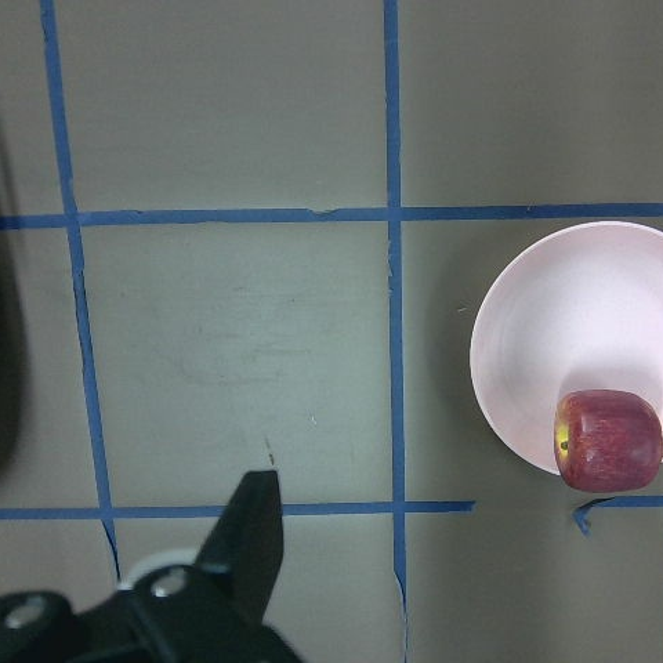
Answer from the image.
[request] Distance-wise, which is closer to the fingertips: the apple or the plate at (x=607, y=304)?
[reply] the apple
